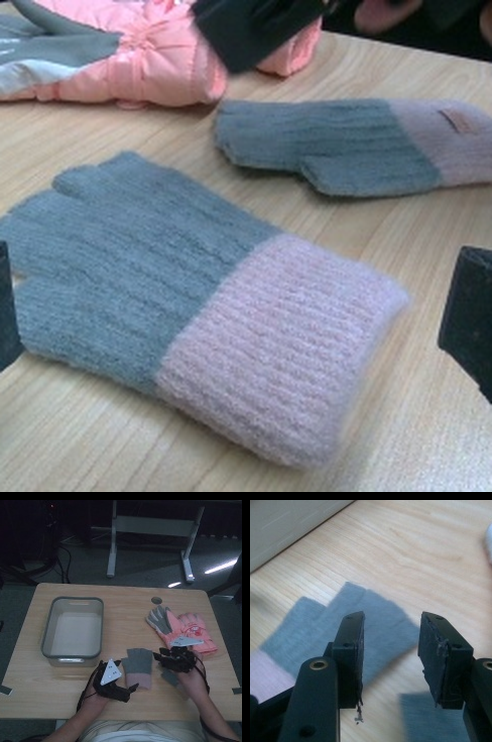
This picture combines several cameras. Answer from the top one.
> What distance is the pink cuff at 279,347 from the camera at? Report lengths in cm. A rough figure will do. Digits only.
13
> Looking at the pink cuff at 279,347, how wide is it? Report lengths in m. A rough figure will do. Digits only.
0.05
